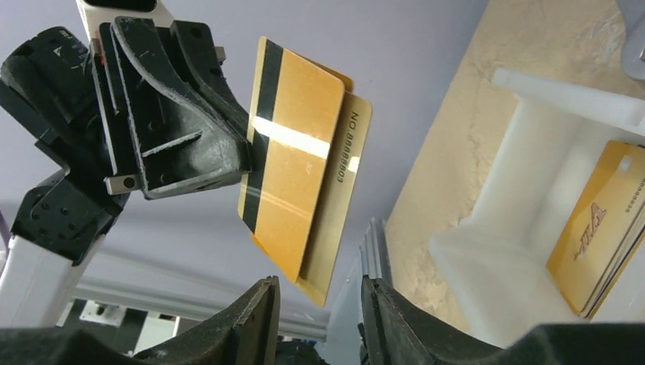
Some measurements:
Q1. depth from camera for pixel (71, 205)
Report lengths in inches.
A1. 11.8

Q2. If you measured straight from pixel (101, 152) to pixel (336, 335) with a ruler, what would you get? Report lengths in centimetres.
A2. 57.6

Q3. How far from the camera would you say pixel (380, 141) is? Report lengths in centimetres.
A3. 57.5

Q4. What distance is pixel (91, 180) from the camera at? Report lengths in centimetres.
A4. 30.0

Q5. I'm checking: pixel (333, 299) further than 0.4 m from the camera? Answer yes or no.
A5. Yes

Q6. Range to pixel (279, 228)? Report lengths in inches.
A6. 6.2

